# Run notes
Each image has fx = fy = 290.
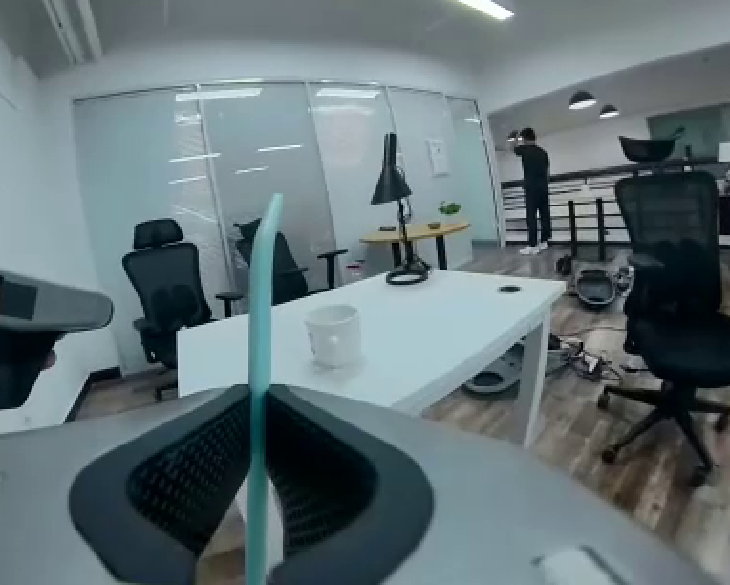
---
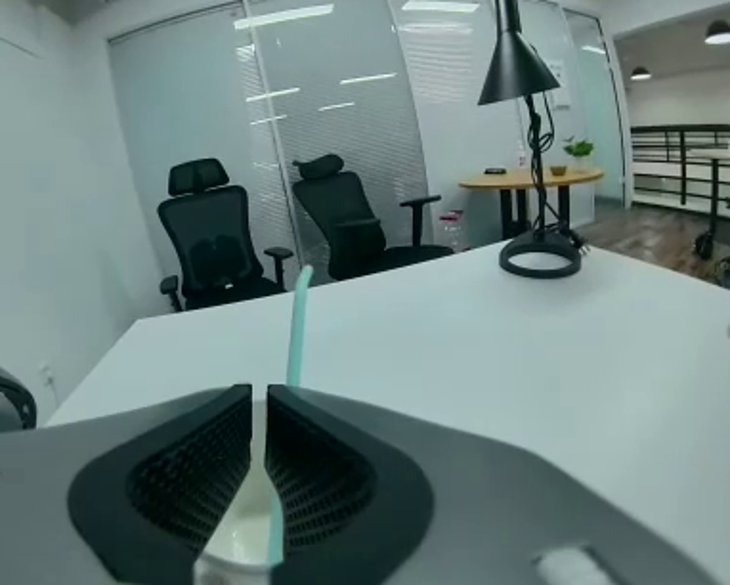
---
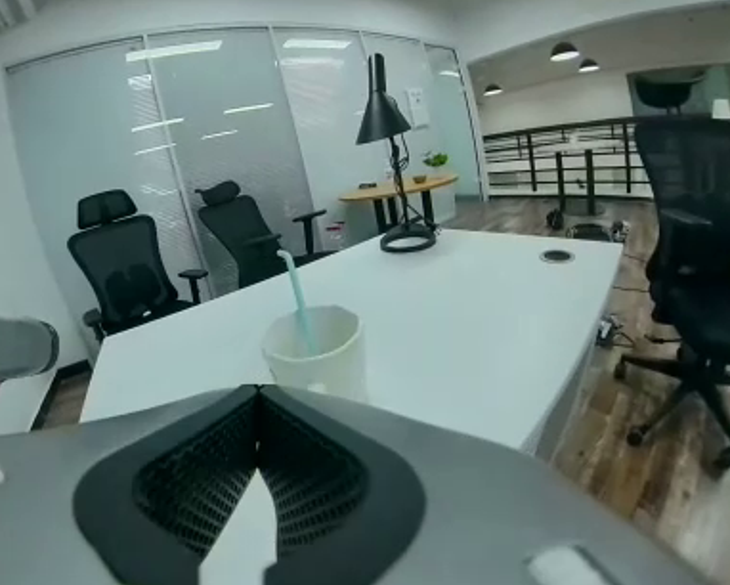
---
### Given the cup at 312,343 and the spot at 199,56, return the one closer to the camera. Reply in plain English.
Depth-wise, of the cup at 312,343 and the spot at 199,56, the nearer is the cup at 312,343.

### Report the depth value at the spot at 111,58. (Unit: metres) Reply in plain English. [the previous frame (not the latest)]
The spot at 111,58 is at a depth of 1.08 metres.

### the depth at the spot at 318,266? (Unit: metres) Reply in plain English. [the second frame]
The z-distance from the camera to the spot at 318,266 is 2.14 metres.

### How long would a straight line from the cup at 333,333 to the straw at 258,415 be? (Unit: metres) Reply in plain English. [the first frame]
Going straight from the cup at 333,333 to the straw at 258,415 covers 0.39 metres.

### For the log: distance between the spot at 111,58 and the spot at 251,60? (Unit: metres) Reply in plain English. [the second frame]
The real-world distance between the spot at 111,58 and the spot at 251,60 is approximately 1.07 metres.

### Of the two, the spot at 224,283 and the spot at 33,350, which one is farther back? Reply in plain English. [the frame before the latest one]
From the camera's viewpoint, the farther of the spot at 224,283 and the spot at 33,350 is the spot at 224,283.

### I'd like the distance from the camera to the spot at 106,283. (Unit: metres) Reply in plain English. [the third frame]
Seen from the camera, the spot at 106,283 lies at a depth of 1.10 metres.

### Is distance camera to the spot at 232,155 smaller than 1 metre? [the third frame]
no

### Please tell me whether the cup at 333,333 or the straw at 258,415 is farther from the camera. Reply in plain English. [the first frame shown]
Between the straw at 258,415 and the cup at 333,333, the one that lies farther from the camera is the cup.

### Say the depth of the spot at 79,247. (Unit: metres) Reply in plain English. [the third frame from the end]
The spot at 79,247 lies at roughly 1.42 metres from the camera.

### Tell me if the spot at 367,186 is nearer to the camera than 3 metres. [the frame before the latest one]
yes

